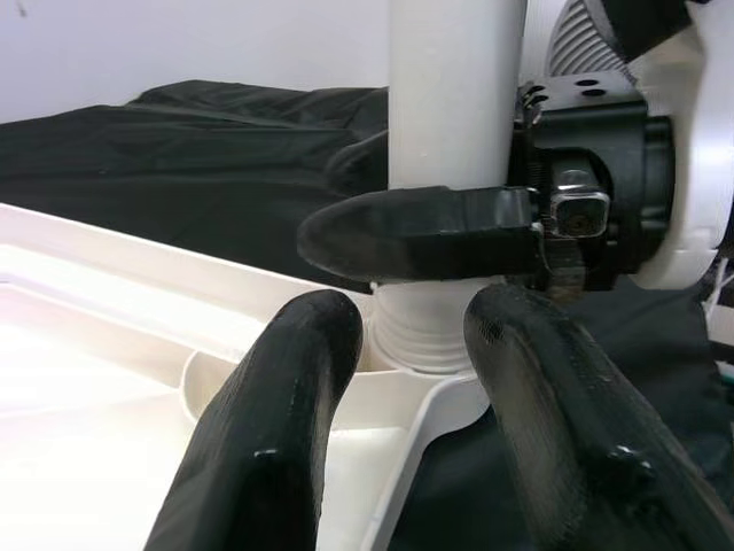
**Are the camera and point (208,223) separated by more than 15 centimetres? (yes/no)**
yes

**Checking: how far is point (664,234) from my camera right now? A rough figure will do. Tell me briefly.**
Roughly 12 centimetres from the viewpoint.

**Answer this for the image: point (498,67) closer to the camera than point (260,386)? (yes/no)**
no

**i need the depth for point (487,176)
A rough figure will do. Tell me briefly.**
Somewhere near 13 centimetres.

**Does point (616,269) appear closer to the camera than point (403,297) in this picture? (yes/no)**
yes

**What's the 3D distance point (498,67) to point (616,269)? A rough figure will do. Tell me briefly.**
About 6 centimetres apart.

